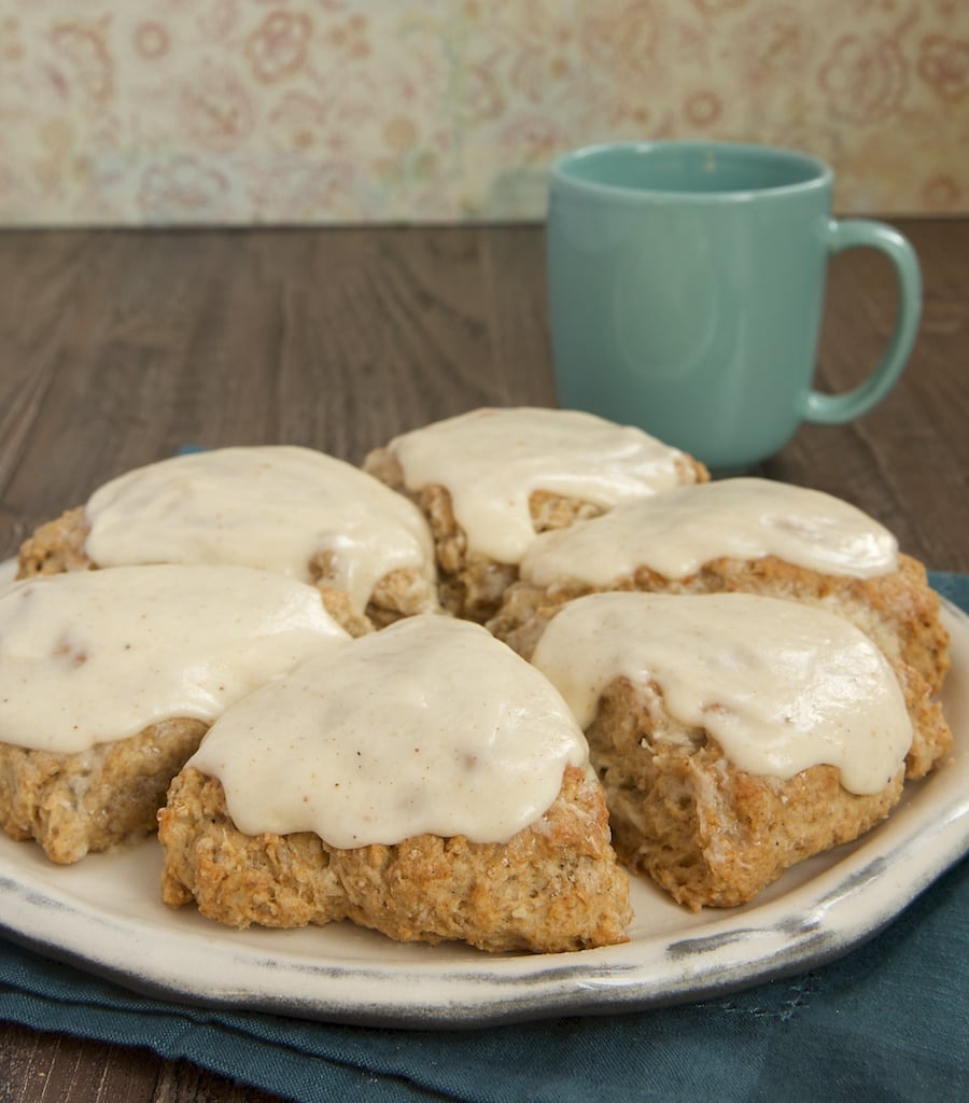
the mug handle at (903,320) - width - 1.4 inches
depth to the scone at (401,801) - 17.7 inches
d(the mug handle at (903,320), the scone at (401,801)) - 12.4 inches
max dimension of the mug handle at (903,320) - 2.4 inches
